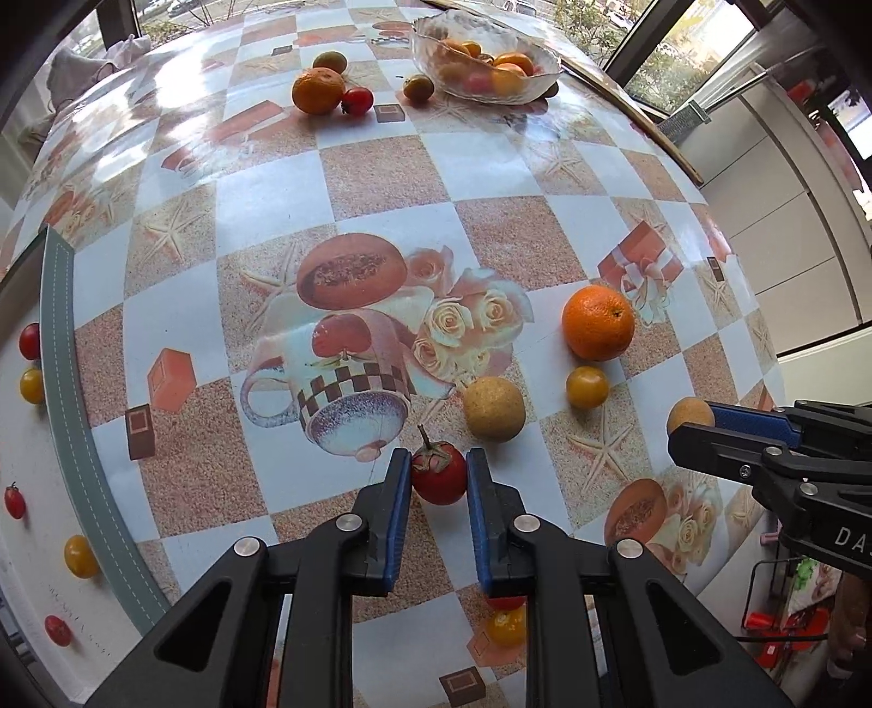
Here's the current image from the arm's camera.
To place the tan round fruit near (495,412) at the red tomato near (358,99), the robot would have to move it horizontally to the left in the image.
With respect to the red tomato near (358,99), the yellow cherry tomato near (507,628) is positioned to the right in the frame.
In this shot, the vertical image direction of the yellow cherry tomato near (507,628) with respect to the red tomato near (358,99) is down.
